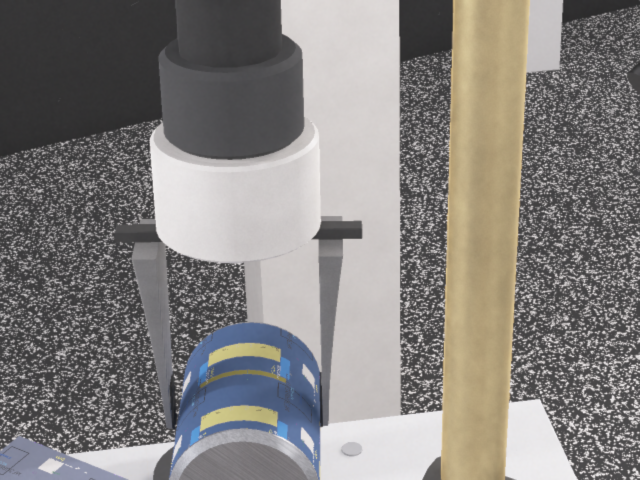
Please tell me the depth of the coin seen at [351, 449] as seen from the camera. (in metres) about 1.4 metres
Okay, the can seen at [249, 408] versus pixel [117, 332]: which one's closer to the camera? the can seen at [249, 408]
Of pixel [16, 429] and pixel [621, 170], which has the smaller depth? pixel [16, 429]
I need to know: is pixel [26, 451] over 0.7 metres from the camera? yes
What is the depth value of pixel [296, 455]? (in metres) about 0.8 metres
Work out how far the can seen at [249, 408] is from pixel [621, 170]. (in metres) about 2.8 metres
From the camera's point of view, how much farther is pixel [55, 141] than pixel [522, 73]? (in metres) about 2.8 metres
